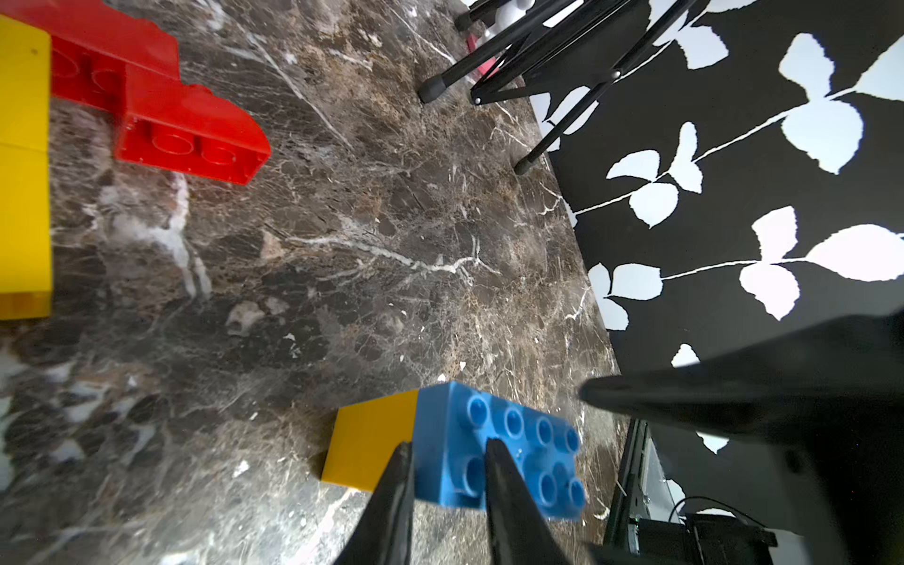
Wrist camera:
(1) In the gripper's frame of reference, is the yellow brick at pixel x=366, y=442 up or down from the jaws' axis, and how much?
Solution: Down 28mm
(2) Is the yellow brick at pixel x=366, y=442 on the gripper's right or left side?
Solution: left
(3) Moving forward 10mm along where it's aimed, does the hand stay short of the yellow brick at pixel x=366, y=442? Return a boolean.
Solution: True
